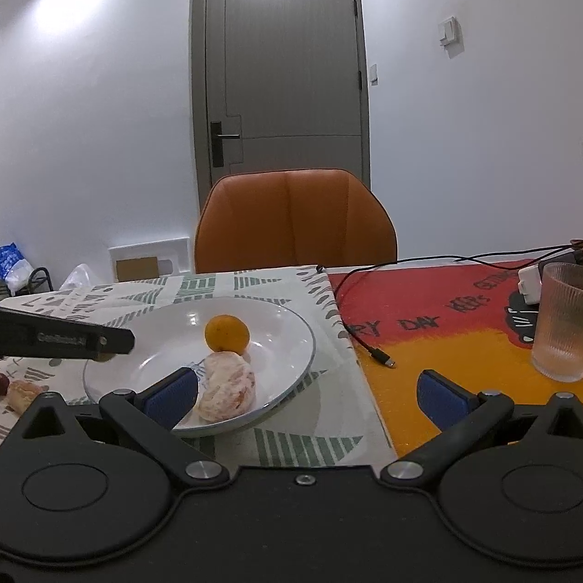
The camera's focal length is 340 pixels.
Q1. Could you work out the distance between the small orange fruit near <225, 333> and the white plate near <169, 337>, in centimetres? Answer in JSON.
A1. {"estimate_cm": 7.8}

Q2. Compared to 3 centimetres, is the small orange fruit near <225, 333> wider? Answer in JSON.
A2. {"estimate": true}

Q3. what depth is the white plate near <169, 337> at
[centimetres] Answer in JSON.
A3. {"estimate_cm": 34.3}

